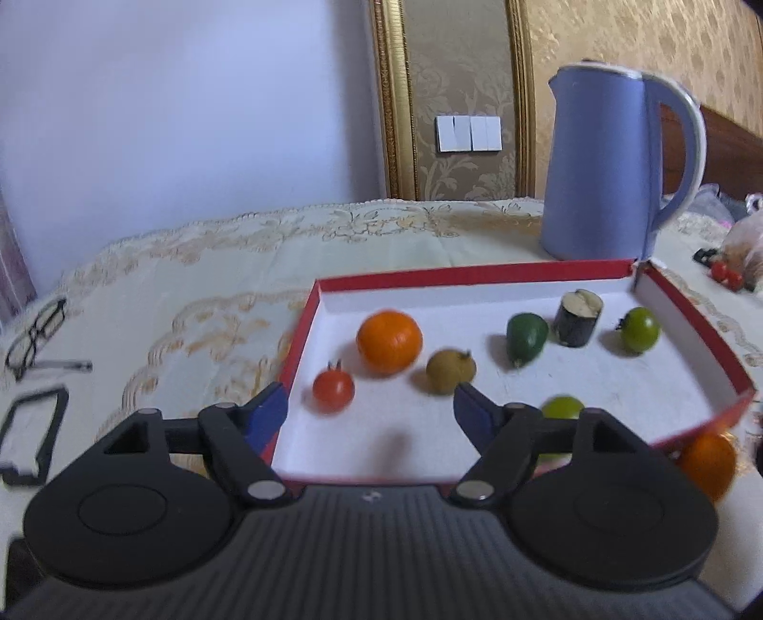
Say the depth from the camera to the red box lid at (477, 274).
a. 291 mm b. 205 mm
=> a
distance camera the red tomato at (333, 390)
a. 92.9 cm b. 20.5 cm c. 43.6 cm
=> b
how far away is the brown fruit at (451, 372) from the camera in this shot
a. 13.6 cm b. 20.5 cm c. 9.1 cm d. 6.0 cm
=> b
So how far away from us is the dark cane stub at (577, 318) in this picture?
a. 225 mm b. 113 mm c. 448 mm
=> a
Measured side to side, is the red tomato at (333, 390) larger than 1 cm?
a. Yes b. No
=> a
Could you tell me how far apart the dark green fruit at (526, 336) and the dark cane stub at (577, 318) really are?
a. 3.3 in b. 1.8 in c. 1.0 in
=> b
